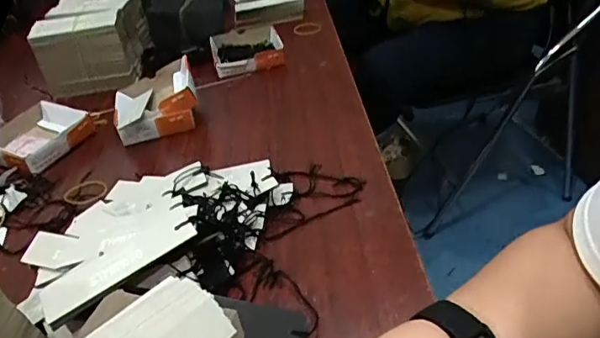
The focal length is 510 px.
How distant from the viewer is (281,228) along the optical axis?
0.522 m

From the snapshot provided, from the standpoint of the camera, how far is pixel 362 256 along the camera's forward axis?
0.481 metres

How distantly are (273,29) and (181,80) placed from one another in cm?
23.9

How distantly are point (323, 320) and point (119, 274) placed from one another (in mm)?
171

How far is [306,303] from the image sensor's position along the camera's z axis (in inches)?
17.33

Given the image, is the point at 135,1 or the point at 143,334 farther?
the point at 135,1

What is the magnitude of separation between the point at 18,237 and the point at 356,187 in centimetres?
37.9

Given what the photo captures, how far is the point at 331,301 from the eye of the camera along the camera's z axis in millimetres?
441

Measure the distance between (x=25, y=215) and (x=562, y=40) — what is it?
1.070 metres

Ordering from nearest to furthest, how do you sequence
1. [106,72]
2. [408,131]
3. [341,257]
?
[341,257] → [106,72] → [408,131]

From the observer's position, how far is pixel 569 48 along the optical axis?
114.6 centimetres

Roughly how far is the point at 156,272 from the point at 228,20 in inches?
27.30

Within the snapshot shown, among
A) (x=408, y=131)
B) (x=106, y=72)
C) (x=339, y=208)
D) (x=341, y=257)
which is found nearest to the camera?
(x=341, y=257)

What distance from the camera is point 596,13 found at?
1.052 m

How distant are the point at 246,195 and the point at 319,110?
21.7 cm

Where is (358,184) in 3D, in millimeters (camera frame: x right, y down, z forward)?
(65, 17, 567)

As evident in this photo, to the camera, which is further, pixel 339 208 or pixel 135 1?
pixel 135 1

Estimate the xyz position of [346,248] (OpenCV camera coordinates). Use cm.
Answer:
(4.5, 7.7, 49.2)

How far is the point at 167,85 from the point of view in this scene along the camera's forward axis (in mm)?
764

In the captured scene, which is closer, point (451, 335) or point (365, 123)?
point (451, 335)

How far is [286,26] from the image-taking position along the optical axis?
0.952 metres

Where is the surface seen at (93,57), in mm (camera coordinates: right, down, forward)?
(-331, -178, 810)

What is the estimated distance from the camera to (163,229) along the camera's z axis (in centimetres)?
43.6
